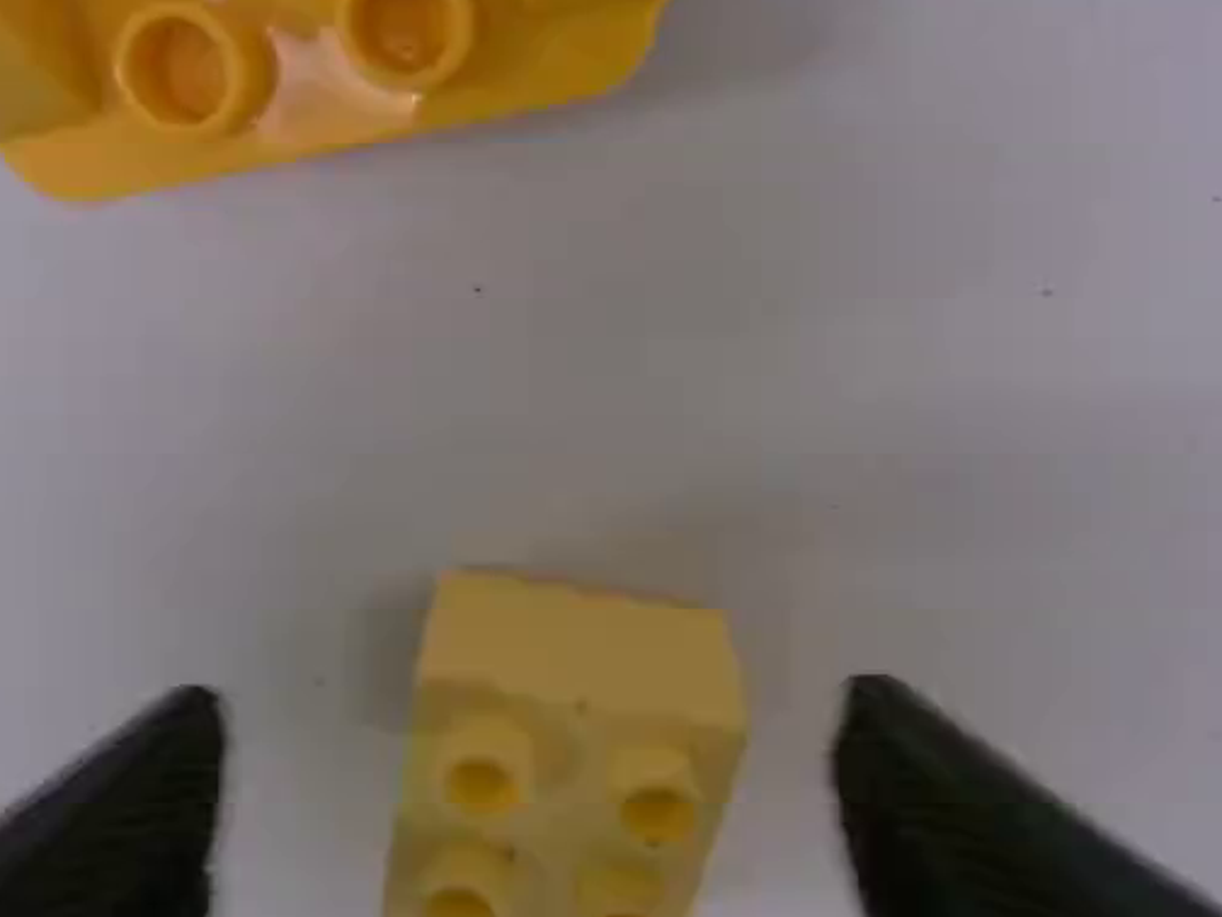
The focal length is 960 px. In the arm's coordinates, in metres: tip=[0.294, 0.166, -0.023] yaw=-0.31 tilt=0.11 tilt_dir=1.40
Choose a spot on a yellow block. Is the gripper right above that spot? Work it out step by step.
Yellow block: pixel (573, 646)
Going straight down, the gripper lands at: (538, 736)
Gap right in the picture ≈ 0.003 m
Gap up in the picture ≈ 0.008 m
Picture right, in the arm's axes = (cos(yaw), sin(yaw)) = (cos(-0.31), sin(-0.31)) = (0.952, -0.305)
Picture up, in the arm's axes = (-sin(yaw), cos(yaw)) = (0.305, 0.952)
Move = gap right * picture right + gap up * picture up = 0.003 * (0.952, -0.305) + 0.008 * (0.305, 0.952) = (0.005, 0.007) m
Target = tip + move = (0.294, 0.166) + (0.005, 0.007) = (0.299, 0.173) m
Length of the move = sqrt(0.005^2 + 0.007^2) = 0.009 m
Lined up (within 0.02 m)? 0.009 < 0.02, so yes
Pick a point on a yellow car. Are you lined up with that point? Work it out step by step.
Yellow car: pixel (323, 100)
Going straight down, the gripper lands at: (538, 736)
Gap right in the picture ≈ -0.015 m
Gap up in the picture ≈ 0.061 m
Picture right, in the arm's axes = (cos(yaw), sin(yaw)) = (cos(-0.31), sin(-0.31)) = (0.952, -0.305)
Picture up, in the arm's axes = (-sin(yaw), cos(yaw)) = (0.305, 0.952)
Move = gap right * picture right + gap up * picture up = -0.015 * (0.952, -0.305) + 0.061 * (0.305, 0.952) = (0.004, 0.063) m
Target = tip + move = (0.294, 0.166) + (0.004, 0.063) = (0.298, 0.229) m
Length of the move = sqrt(0.004^2 + 0.063^2) = 0.063 m
Lined up (within 0.02 m)? 0.063 >= 0.02, so no
